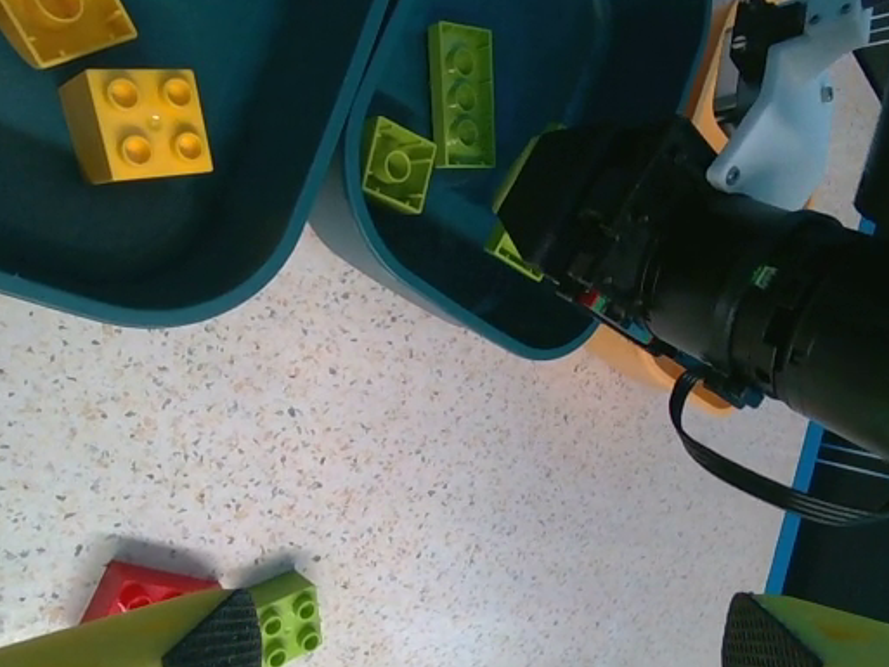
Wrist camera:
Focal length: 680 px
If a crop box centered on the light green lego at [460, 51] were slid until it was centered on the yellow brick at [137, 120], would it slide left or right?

left

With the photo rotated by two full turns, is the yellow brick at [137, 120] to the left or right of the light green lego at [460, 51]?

left

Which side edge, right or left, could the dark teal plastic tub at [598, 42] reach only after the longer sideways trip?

left

